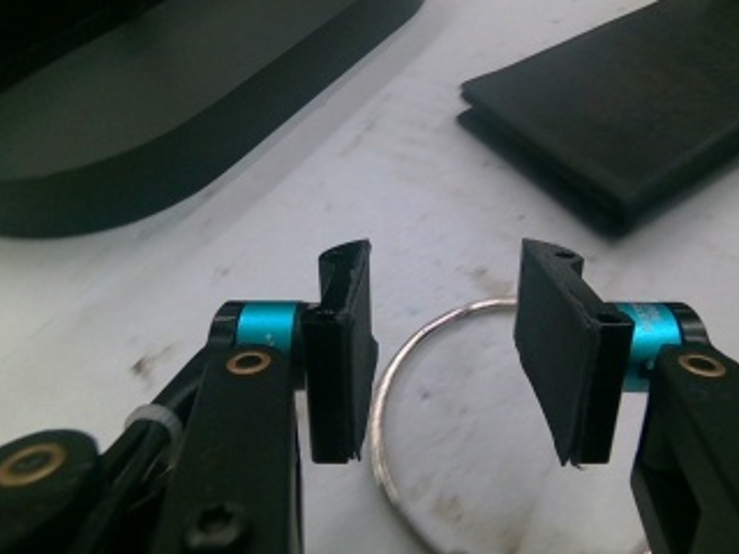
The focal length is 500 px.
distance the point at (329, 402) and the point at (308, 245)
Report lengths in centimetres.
11.1cm

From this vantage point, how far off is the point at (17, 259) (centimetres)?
19.2cm

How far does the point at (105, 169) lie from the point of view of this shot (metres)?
0.178m

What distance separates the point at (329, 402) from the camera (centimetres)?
8.1cm

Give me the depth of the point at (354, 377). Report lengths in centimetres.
8.1cm

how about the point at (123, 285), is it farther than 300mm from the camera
no

